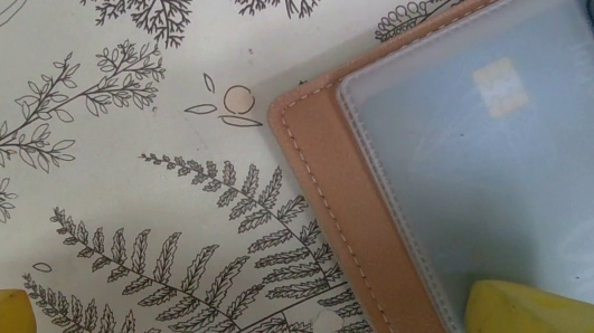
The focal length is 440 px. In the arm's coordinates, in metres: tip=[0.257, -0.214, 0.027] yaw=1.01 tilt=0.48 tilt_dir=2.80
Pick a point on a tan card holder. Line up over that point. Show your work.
Tan card holder: at (310, 125)
Where the gripper would land: (255, 288)
Gap right in the image ≈ 0.013 m
Gap up in the image ≈ 0.039 m
Image right, in the arm's axes = (cos(yaw), sin(yaw)) = (cos(1.01), sin(1.01)) = (0.532, 0.847)
Image up, in the arm's axes = (-sin(yaw), cos(yaw)) = (-0.847, 0.532)
Move = gap right × image right + gap up × image up = 0.013 × (0.532, 0.847) + 0.039 × (-0.847, 0.532) = (-0.026, 0.032) m
New position = tip + move = (0.257, -0.214) + (-0.026, 0.032) = (0.231, -0.182) m
Distance to move = √((-0.026)² + 0.032²) = 0.041 m
Lined up before moving (within 0.02 m)? 0.041 ≥ 0.02, so no
